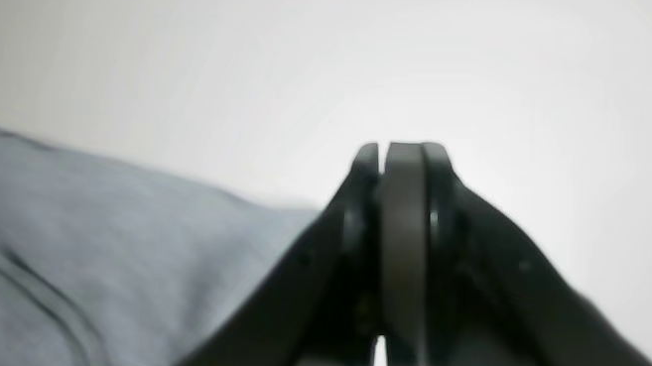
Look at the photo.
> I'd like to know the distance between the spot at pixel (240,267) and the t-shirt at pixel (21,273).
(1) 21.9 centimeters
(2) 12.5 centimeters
2
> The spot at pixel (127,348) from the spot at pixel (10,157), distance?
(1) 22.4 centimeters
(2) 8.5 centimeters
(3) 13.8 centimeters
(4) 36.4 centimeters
3
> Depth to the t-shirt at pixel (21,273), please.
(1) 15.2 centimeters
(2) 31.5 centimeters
2
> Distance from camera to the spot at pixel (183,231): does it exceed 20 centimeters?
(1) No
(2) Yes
2
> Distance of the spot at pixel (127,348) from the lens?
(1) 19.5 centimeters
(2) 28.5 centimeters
2
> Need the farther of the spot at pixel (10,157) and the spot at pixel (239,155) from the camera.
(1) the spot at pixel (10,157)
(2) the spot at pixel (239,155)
1
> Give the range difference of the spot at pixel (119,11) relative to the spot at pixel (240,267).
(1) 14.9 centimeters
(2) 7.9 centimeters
2
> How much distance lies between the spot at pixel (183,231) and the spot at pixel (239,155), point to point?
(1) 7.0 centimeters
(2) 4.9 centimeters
2
